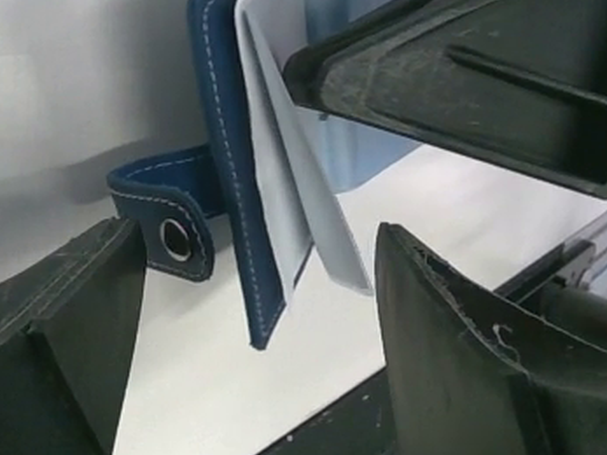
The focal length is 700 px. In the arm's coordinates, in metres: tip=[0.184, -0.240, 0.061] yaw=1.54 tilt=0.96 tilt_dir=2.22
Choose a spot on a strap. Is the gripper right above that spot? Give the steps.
Strap: pixel (170, 191)
Spot straight below the gripper: (178, 194)
Error right in the picture ≈ -0.003 m
Error up in the picture ≈ 0.002 m
Picture right, in the arm's axes = (cos(yaw), sin(yaw)) = (cos(1.54), sin(1.54)) = (0.031, 1.000)
Picture up, in the arm's axes = (-sin(yaw), cos(yaw)) = (-1.000, 0.031)
Move = error right · picture right + error up · picture up = -0.003 · (0.031, 1.000) + 0.002 · (-1.000, 0.031) = (-0.002, -0.003) m
Goal = tip + move = (0.184, -0.240) + (-0.002, -0.003) = (0.182, -0.243) m
Distance to move = √((-0.002)² + (-0.003)²) = 0.004 m
Lined up (within 0.02 m)? 0.004 < 0.02, so yes
